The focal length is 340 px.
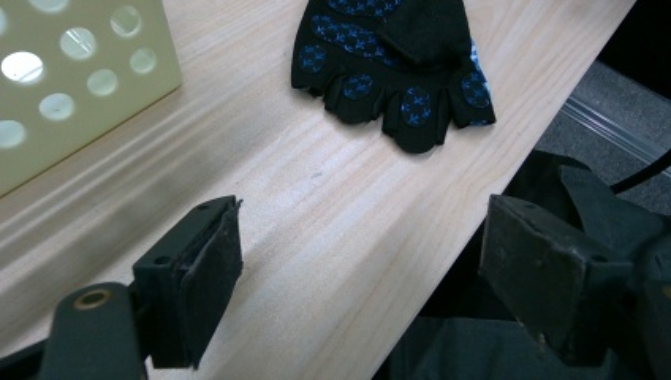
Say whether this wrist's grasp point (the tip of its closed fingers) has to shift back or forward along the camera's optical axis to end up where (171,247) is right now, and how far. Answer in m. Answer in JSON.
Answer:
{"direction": "back", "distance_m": 0.046}

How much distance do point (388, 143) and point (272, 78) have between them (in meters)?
0.058

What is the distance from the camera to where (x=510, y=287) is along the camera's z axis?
0.274 feet

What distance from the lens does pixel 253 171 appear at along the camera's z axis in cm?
12.7

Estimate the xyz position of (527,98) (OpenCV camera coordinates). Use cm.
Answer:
(9.5, -4.4, 16.7)

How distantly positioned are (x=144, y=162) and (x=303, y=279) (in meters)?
0.071

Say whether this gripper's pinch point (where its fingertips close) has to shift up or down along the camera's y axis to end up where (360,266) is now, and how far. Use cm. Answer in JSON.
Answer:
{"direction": "down", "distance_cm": 1.9}

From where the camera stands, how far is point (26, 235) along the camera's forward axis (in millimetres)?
105

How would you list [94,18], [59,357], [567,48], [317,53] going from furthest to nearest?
1. [567,48]
2. [317,53]
3. [94,18]
4. [59,357]

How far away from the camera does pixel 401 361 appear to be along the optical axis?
0.182 m

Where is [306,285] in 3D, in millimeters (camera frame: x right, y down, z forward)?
(-9, 31, 110)

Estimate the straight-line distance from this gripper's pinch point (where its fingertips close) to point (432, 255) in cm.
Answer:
3.1

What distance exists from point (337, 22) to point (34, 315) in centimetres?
15.6

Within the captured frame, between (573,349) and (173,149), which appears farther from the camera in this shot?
(173,149)

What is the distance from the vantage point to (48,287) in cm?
9.9

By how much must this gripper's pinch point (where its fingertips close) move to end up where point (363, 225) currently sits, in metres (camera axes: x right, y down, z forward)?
(0.000, 0.006, 0.010)

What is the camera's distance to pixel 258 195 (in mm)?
123

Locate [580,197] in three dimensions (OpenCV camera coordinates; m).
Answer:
(0.169, 0.005, 0.233)

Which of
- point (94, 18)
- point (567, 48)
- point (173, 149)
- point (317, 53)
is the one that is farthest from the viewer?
point (567, 48)

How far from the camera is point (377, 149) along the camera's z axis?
0.459 feet

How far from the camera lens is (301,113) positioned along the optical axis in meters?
0.144

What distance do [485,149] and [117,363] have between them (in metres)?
0.145

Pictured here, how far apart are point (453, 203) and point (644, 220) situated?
0.216 m

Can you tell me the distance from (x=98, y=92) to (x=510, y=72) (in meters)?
0.182

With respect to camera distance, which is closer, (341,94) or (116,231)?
(116,231)

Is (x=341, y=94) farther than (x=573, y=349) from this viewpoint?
Yes

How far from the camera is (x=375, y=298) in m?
0.111
